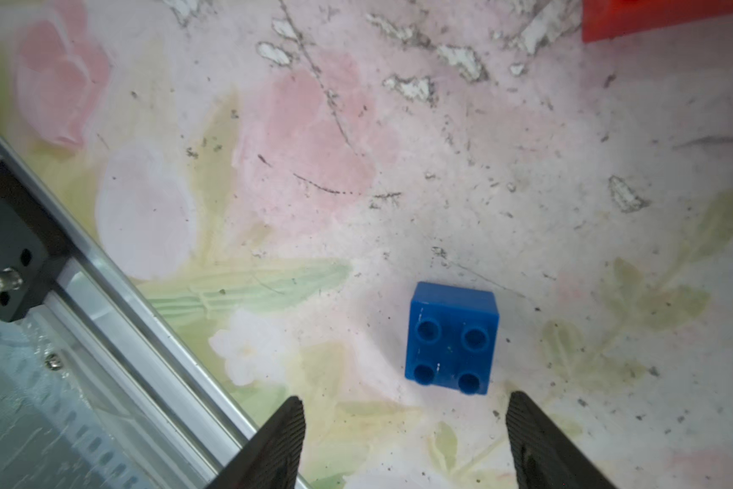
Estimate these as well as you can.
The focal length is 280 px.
[request] Jaw opening for the dark blue square brick at (452, 338)?
[reply] Probably around 0.031 m.
